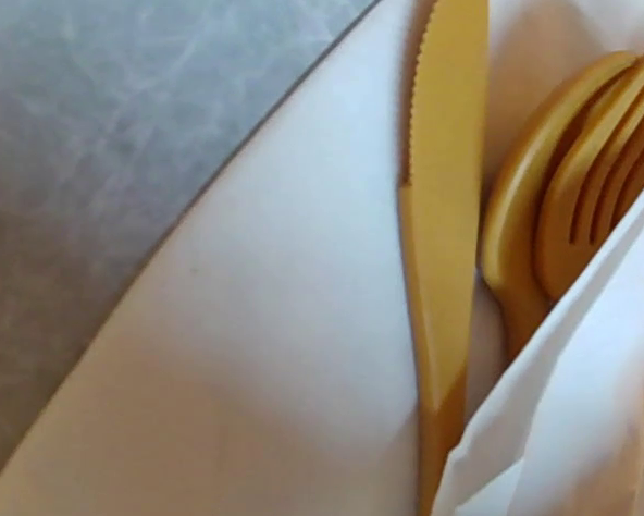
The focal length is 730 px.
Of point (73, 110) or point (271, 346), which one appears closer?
point (73, 110)

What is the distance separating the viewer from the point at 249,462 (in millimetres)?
88

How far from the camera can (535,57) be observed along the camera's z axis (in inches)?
4.45

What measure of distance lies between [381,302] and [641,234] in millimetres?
49

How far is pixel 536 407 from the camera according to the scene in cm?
11.1

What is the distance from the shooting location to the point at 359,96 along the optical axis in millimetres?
91

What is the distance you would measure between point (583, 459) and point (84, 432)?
0.288 ft

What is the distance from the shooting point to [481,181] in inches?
4.26

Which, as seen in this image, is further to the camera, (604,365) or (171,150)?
(604,365)

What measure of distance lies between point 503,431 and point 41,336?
0.071 meters

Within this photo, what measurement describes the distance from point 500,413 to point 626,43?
8.0 cm

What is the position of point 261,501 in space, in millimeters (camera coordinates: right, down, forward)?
(-8, 31, 91)

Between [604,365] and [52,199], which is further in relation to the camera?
[604,365]

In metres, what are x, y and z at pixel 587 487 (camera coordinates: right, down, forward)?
(0.048, 0.042, 0.123)

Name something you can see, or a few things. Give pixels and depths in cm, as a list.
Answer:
- paper napkin [177,443]: 8.1 cm
- utensils [548,195]: 10.7 cm

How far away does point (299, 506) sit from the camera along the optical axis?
0.096 metres

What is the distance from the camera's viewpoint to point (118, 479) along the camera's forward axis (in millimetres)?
77

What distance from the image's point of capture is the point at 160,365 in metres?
0.078
